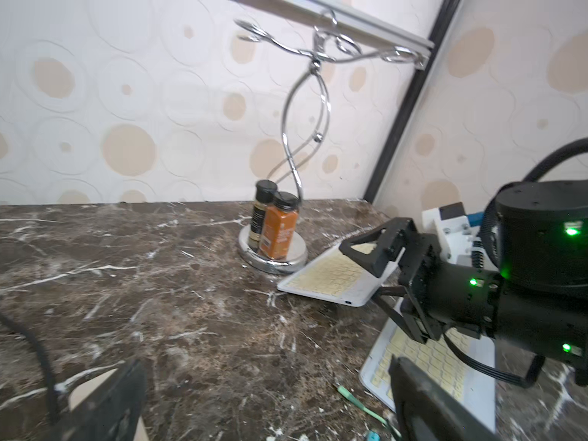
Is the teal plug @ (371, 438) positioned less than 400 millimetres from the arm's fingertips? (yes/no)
yes

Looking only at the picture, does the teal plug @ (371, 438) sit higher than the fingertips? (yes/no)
no

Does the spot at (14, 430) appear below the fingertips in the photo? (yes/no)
yes

